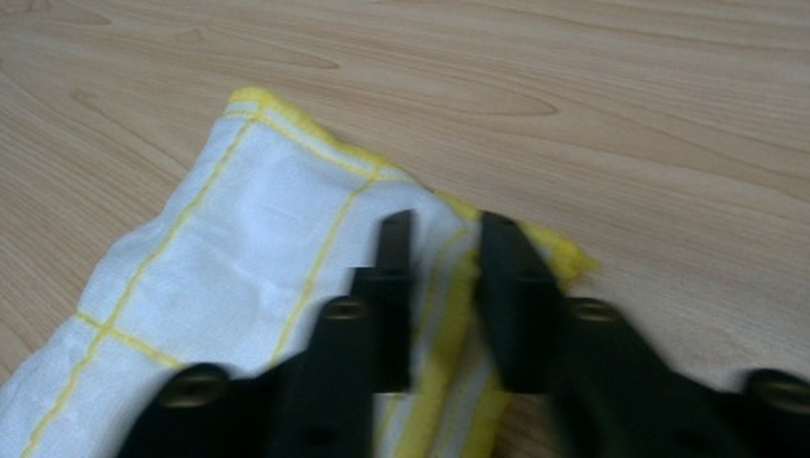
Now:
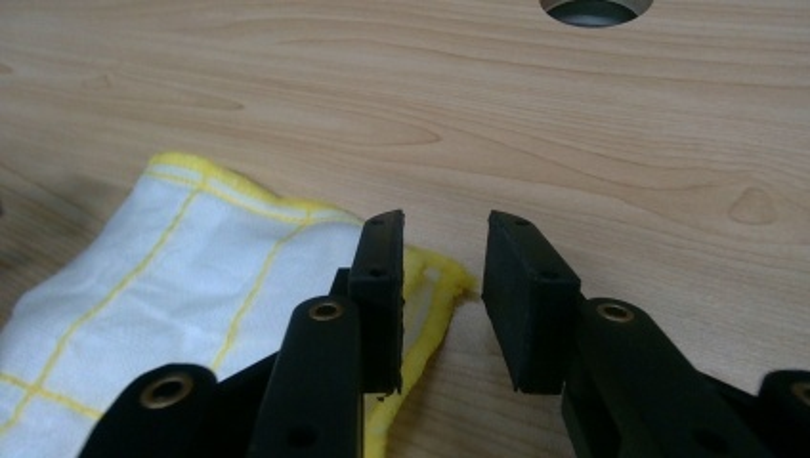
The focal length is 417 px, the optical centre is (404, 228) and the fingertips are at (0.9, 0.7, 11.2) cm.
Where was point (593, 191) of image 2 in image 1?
[742, 179]
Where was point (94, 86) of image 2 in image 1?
[187, 40]
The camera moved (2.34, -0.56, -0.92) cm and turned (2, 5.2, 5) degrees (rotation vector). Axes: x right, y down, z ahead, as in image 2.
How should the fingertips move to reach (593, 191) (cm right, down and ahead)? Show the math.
In image 1: (742, 179)
Lens distortion: small
Corrected for the turn = (742, 179) rotated by (-2, -5.2, -5) degrees = (678, 171)
Disparity in x = 678 - 593 = 85 px
Pixels from centre = 678 - 404 = 274 px
Depth = (focal length × move right - pixels from centre × move ahead) / disparity = (417 × 2.34 - 274 × (-0.92)) / 85 = (975.78 - (-252.08)) / 85 = 1227.86 / 85 = 14.4 cm
Right of the camera = (x - centre x) × depth / focal length = (593 - 404) × 14.4 / 417 = 6.5 cm
Down from the camera = (y - centre y) × depth / focal length = (191 - 228) × 14.4 / 417 = -1.3 cm
Offset = (right, down, depth) - fingertips = (6.5, -1.3, 14.4) - (0.9, 0.7, 11.2) = (5.6, -2.0, 3.2) cm
If I closed now, would that point be between the fingertips? no
